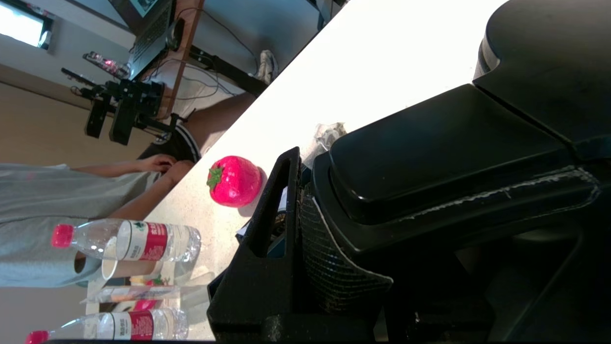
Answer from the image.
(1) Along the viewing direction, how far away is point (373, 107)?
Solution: ~0.377m.
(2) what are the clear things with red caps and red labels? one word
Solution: Bottles
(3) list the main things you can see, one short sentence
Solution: A black gripper, a white table, a red fruit-like object with a green top, clear bottles with red caps, a white cup, and a seated person.
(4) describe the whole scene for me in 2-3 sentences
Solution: The view is tilted, with a large black gripper filling the right side over a white tabletop. A shiny red fruit-like object, a cup and some clear bottles with red labels sit on the table. Behind it, a person in a light shirt and dark shorts is sitting near a desk with some black equipment.
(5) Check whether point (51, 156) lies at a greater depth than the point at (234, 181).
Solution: Yes.
